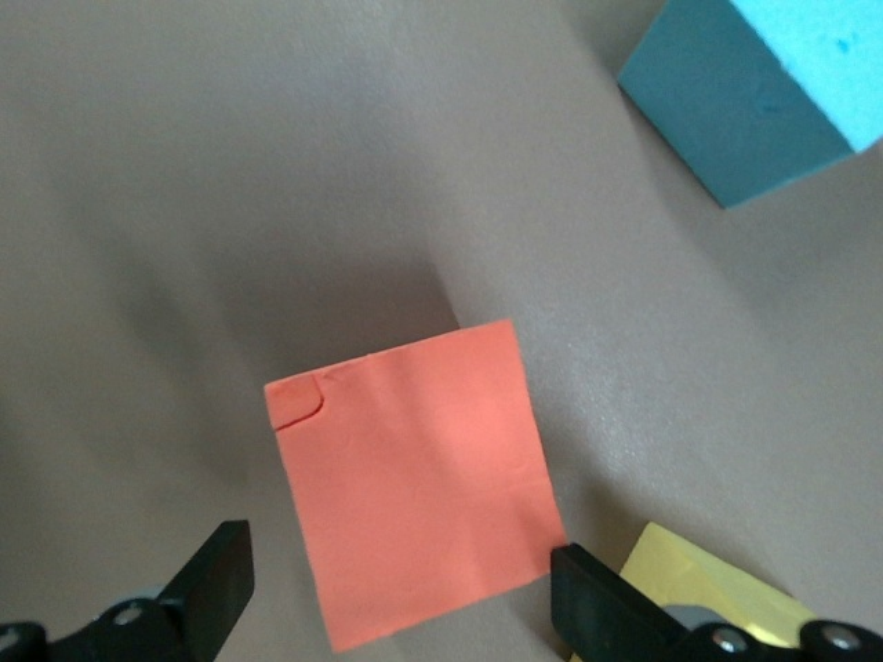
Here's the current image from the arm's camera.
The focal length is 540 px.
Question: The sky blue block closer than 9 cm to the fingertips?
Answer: no

